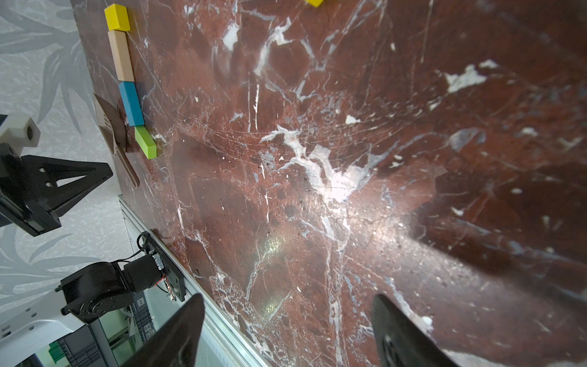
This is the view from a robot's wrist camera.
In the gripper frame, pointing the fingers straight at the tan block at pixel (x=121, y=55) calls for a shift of 0.242m left and 0.111m up.
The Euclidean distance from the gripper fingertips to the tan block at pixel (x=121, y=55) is 0.385m.
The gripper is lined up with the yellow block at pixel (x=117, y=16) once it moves 0.224m left and 0.151m up.
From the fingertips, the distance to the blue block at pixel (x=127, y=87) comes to 0.375m.
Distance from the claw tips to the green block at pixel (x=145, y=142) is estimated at 0.337m.
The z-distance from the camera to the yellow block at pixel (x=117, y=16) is 0.268m.
